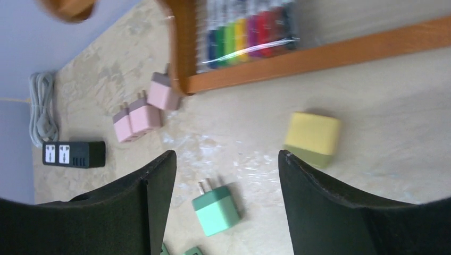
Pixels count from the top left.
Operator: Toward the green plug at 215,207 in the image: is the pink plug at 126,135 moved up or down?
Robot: down
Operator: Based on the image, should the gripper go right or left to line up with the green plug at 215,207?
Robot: left
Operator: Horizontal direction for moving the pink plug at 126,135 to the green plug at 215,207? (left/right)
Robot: right
